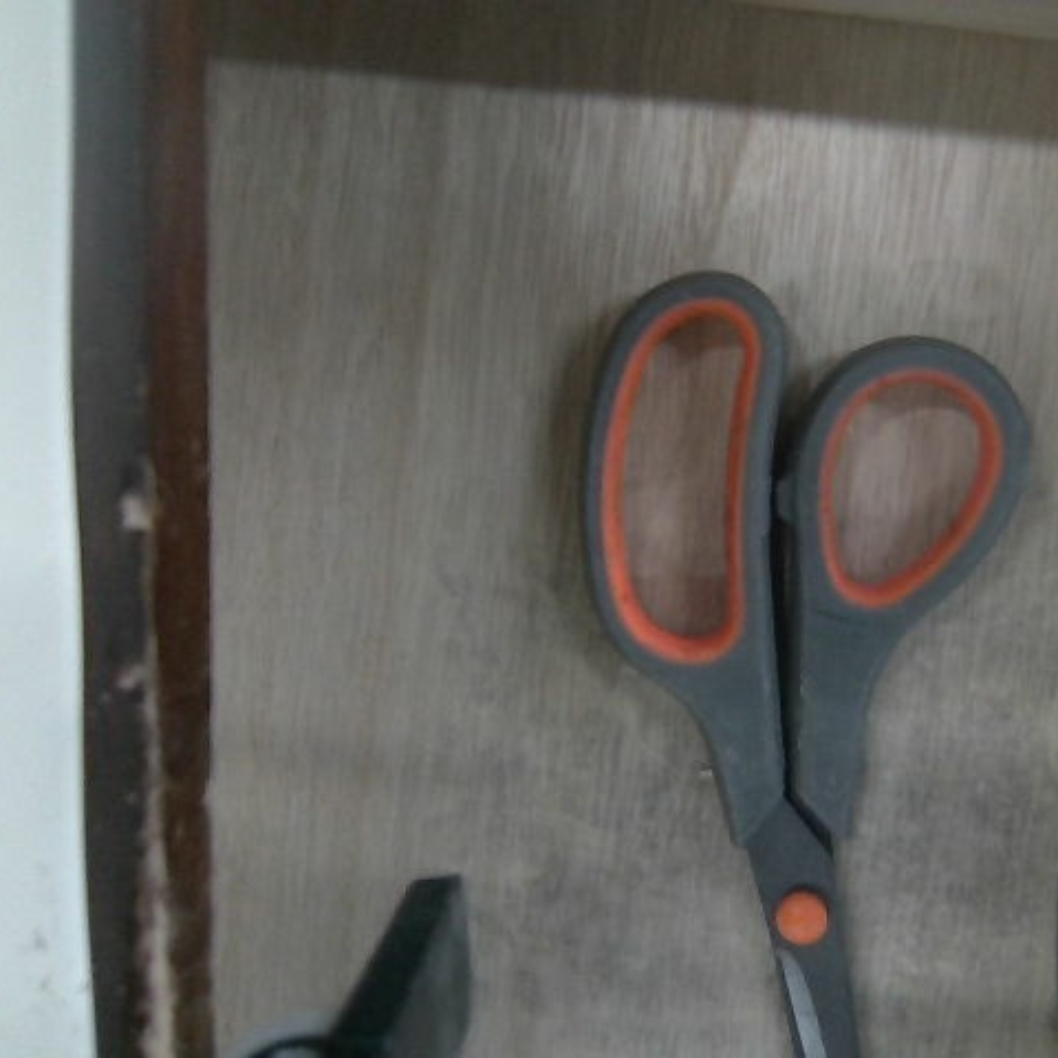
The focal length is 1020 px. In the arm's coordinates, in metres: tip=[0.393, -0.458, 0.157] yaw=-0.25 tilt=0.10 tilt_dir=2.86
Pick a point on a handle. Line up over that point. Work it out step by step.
Handle: at (724, 673)
Where the gripper would land: (763, 823)
Error right in the picture ~ -0.007 m
Error up in the picture ~ 0.030 m
Picture right, in the arm's axes = (cos(yaw), sin(yaw)) = (cos(-0.25), sin(-0.25)) = (0.969, -0.247)
Picture up, in the arm's axes = (-sin(yaw), cos(yaw)) = (0.247, 0.969)
Move = error right * picture right + error up * picture up = -0.007 * (0.969, -0.247) + 0.030 * (0.247, 0.969) = (0.001, 0.031) m
New position = tip + move = (0.393, -0.458) + (0.001, 0.031) = (0.394, -0.427) m
Length of the move = sqrt(0.001**2 + 0.031**2) = 0.031 m
Already lined up (within 0.02 m)? 0.031 >= 0.02, so no
